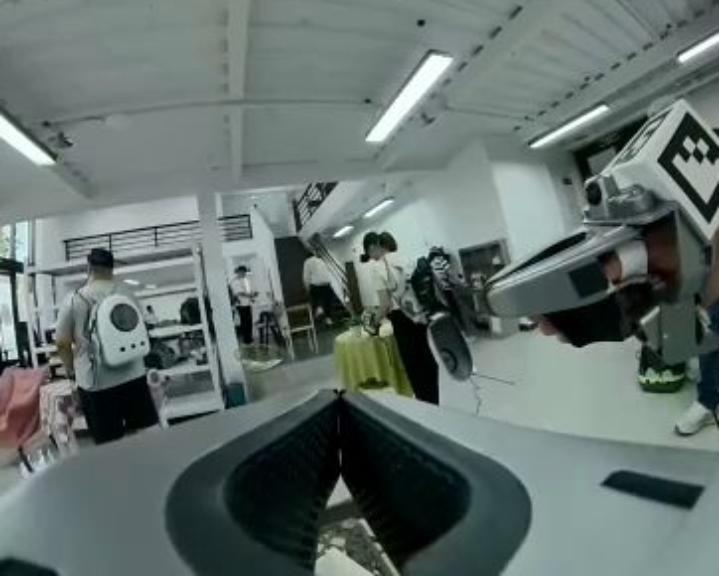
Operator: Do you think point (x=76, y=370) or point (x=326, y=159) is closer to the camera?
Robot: point (x=76, y=370)
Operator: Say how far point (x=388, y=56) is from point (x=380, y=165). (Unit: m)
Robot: 2.12 m
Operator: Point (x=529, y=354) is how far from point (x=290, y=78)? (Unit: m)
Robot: 3.55 m
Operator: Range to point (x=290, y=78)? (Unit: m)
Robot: 2.02 m
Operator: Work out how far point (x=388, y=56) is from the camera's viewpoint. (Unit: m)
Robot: 1.98 m
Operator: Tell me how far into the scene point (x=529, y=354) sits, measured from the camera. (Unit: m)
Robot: 3.04 m
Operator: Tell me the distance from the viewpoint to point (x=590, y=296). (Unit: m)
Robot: 0.16 m
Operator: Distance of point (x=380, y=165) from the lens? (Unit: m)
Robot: 4.10 m
